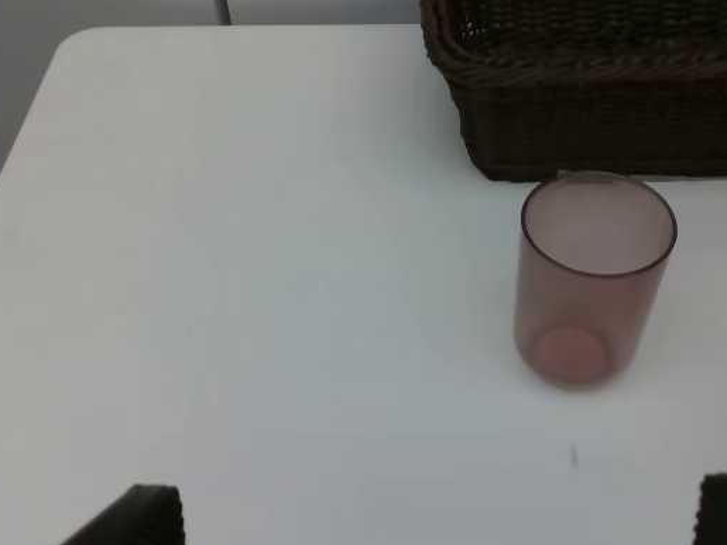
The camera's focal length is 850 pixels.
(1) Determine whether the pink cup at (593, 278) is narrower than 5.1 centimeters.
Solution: No.
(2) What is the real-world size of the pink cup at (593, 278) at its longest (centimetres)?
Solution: 10.8
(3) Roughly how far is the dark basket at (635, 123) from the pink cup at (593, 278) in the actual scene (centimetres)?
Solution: 16.6
